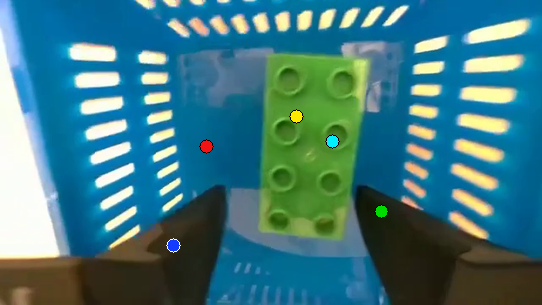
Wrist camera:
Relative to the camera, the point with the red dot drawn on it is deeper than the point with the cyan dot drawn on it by 6.7 centimetres.
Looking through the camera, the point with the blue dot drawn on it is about 6.0 centimetres away.
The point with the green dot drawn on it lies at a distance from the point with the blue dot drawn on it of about 6.4 centimetres.
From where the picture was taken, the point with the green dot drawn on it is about 8.8 centimetres away.
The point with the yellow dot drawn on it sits 9.1 centimetres from the camera.
